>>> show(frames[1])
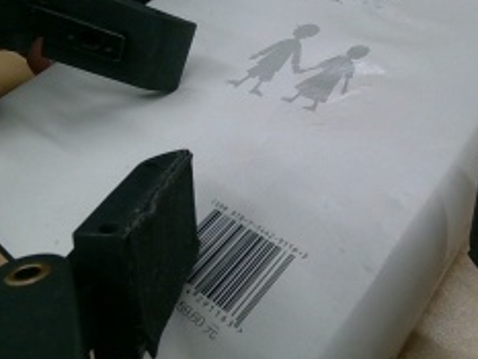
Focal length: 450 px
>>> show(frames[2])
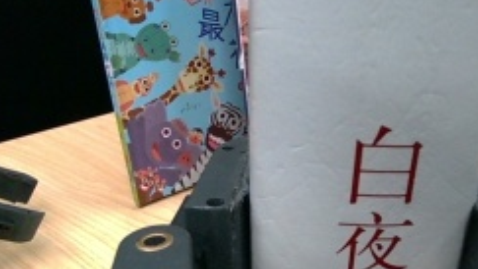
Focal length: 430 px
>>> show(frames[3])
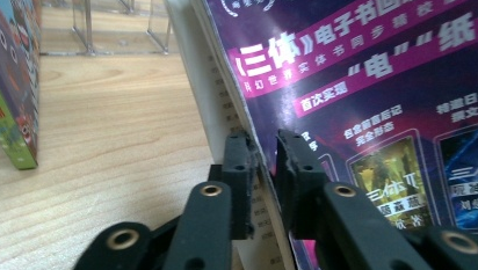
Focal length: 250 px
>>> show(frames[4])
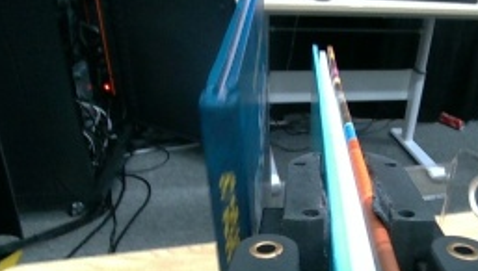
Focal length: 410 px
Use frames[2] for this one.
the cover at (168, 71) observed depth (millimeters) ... 390
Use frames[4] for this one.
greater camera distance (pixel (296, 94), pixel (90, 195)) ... pixel (296, 94)
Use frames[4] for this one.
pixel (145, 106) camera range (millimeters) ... 1984
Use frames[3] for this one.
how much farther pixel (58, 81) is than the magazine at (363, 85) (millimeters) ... 71
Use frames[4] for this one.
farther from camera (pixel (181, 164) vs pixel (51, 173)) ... pixel (181, 164)
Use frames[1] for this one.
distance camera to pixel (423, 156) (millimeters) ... 97
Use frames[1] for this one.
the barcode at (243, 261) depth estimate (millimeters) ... 91
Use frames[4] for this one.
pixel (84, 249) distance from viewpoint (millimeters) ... 1412
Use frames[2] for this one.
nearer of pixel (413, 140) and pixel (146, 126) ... pixel (413, 140)
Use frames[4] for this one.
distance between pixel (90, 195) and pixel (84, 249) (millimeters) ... 210
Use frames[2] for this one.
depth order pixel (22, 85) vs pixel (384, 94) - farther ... pixel (22, 85)
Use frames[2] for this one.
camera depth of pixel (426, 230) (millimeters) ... 74
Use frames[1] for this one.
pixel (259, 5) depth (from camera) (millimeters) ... 176
